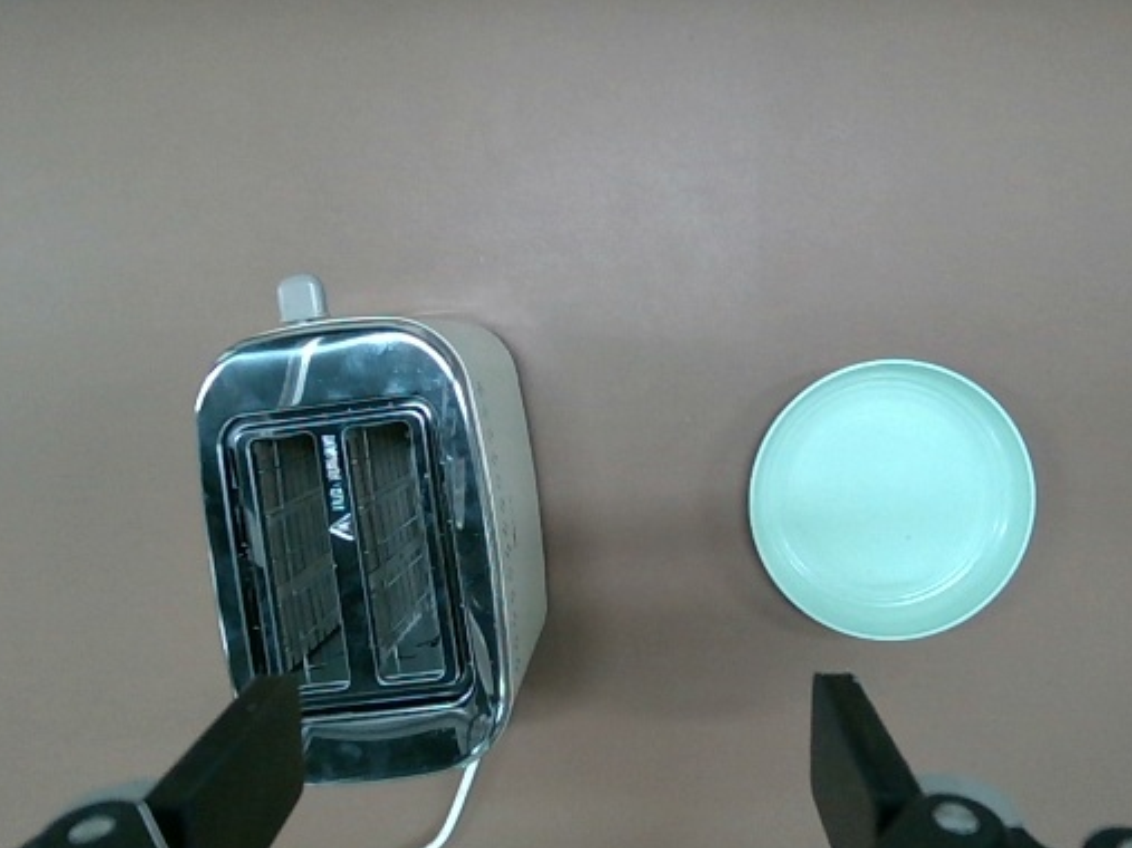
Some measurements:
Q1. Let's figure out how wide the blue plate seen at (891, 476) is.
A1. To fit around the blue plate seen at (891, 476), the fingers should spread 19.8cm.

Q2. I'd like the distance from the camera to the blue plate seen at (891, 476).
A2. The camera is separated from the blue plate seen at (891, 476) by 61.7cm.

